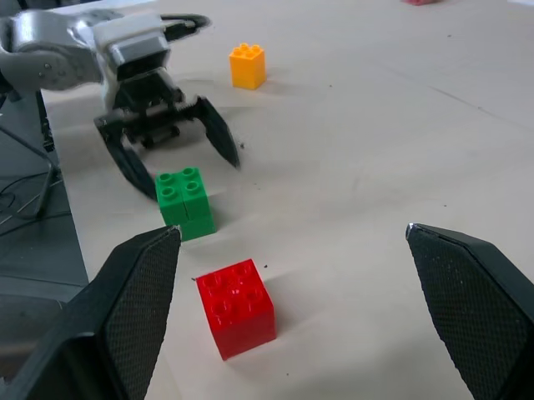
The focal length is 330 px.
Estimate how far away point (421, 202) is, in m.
0.23
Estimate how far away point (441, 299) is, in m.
0.08
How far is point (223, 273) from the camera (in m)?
0.16
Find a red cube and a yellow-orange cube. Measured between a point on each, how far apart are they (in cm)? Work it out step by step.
Red cube: at (236, 300), depth ≈ 15.2 cm
Yellow-orange cube: at (247, 58), depth ≈ 35.7 cm
Difference across the image ≈ 19.8 cm
Depth difference = 35.7 - 15.2 = 20.5 cm
Straight-line distance = √(difference across the image² + depth difference²) = √(19.8² + 20.5²) = 28.5 cm
